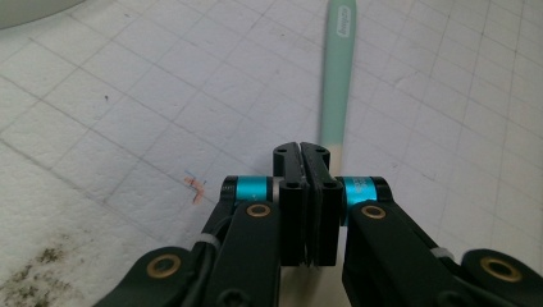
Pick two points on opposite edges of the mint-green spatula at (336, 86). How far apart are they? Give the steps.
Real size ~ 1.4 cm
Endpoints: (321, 85), (348, 88)
Size in the image = sqrt((348 - 321)**2 + (88 - 85)**2) = 27 px
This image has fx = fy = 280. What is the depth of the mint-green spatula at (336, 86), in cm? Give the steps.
Distance = focal length * real size / size in the image = 280 * 1.4 / 27 = 14.5 cm
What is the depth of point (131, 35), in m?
0.13
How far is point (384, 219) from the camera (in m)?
0.06
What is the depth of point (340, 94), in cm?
13.3
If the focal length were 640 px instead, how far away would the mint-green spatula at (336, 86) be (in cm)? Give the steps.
Distance = focal length * real size / size in the image = 640 * 1.4 / 27 = 33.2 cm
